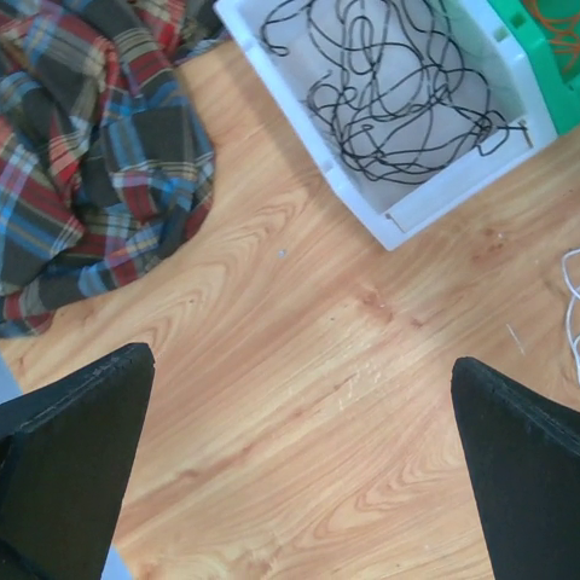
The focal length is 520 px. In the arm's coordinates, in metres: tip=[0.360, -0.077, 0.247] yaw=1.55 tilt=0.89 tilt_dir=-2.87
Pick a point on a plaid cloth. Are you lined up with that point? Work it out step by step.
Plaid cloth: at (10, 156)
Going straight down, the gripper lands at: (414, 314)
Offset right in the picture ≈ -0.300 m
Offset up in the picture ≈ 0.113 m
Picture right, in the arm's axes = (cos(yaw), sin(yaw)) = (cos(1.55), sin(1.55)) = (0.021, 1.000)
Picture up, in the arm's axes = (-sin(yaw), cos(yaw)) = (-1.000, 0.021)
Move = offset right × picture right + offset up × picture up = -0.300 × (0.021, 1.000) + 0.113 × (-1.000, 0.021) = (-0.119, -0.298) m
Target = tip + move = (0.360, -0.077) + (-0.119, -0.298) = (0.241, -0.375) m
Length of the move = √((-0.119)² + (-0.298)²) = 0.321 m
Lined up (within 0.02 m)? 0.321 ≥ 0.02, so no
